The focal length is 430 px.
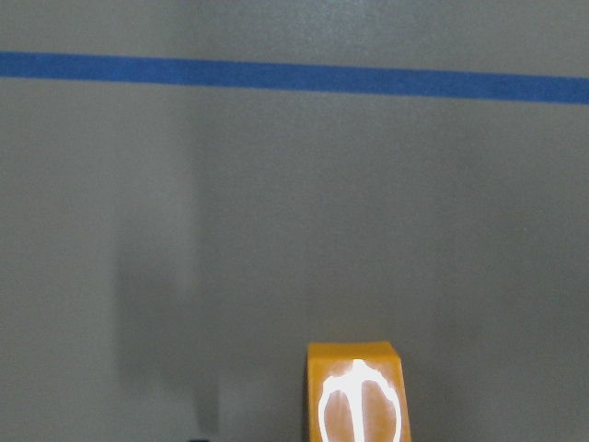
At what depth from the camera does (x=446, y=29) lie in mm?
160

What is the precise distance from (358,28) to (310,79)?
2.7cm

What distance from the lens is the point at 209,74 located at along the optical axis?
0.163m

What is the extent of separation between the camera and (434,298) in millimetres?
160

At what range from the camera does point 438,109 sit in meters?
0.160

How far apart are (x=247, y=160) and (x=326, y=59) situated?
49 millimetres

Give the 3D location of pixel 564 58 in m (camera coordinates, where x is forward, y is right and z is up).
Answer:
(0.159, 0.101, 0.060)

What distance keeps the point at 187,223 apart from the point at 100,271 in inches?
1.50

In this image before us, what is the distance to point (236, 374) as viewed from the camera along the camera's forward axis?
162 millimetres

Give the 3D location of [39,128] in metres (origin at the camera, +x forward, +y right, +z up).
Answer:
(0.165, -0.099, 0.035)

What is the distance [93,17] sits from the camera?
16.4 centimetres

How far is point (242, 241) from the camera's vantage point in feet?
0.532

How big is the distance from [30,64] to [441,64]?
0.158 m

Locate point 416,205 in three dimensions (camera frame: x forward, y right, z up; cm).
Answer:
(16.0, 4.6, 0.5)

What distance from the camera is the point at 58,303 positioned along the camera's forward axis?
0.164 meters

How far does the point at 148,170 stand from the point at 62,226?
0.040 meters

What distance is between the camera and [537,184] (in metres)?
0.159

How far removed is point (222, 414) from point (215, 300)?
0.043m
